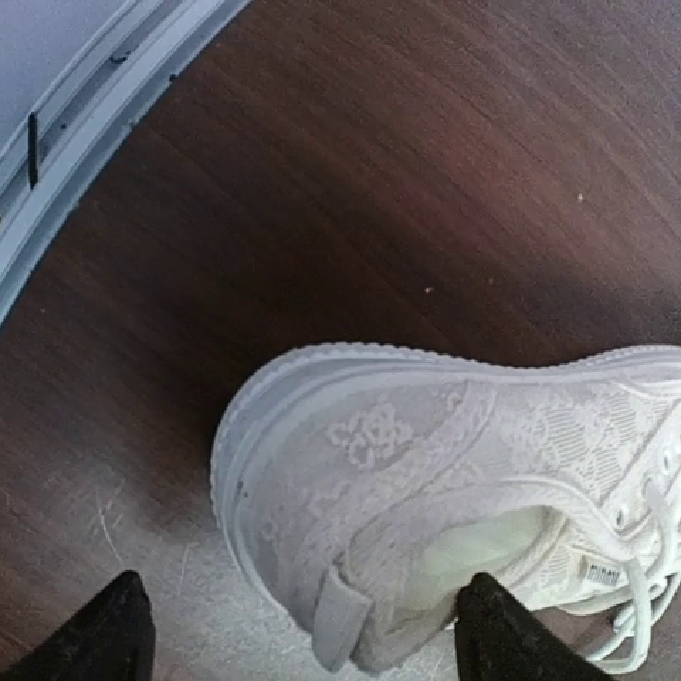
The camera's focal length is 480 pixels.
(1) left/right + up/down from the gripper's centerline to the shoe at (382, 475)
Round it. Tell me briefly.
Solution: You'd go 0.01 metres right and 0.03 metres up.
